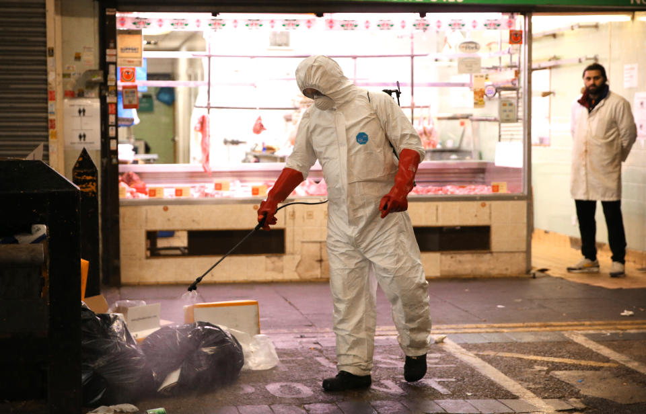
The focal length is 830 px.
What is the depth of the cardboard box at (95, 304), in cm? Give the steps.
Endpoints: (85, 303), (108, 303)
Real span ≈ 15.4 cm
Span in the image = 108 − 85 = 23 px
Distance = focal length × real span / span in the image = 830 × 15.4 / 23 = 555.7 cm
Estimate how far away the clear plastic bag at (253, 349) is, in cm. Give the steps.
Endpoints: (229, 328), (277, 365)
Real span ≈ 39.4 cm
Span in the image = √((277 − 229)² + (365 − 328)²) = 61 px
Distance = focal length × real span / span in the image = 830 × 39.4 / 61 = 536.1 cm
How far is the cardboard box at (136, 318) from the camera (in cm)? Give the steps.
Endpoints: (112, 311), (160, 311)
Real span ≈ 33.0 cm
Span in the image = 160 − 112 = 48 px
Distance = focal length × real span / span in the image = 830 × 33.0 / 48 = 570.6 cm
